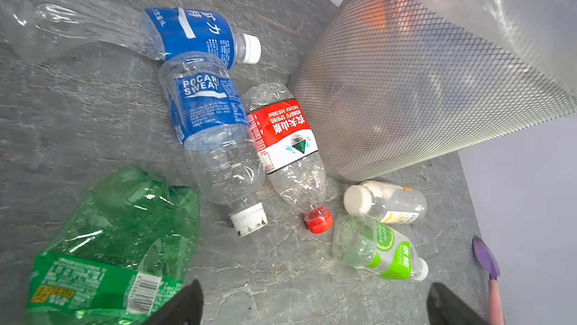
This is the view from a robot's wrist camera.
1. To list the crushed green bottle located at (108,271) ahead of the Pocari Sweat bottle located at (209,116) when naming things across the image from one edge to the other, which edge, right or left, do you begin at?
left
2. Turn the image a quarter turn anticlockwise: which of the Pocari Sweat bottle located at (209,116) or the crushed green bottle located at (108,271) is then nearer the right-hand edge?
the crushed green bottle
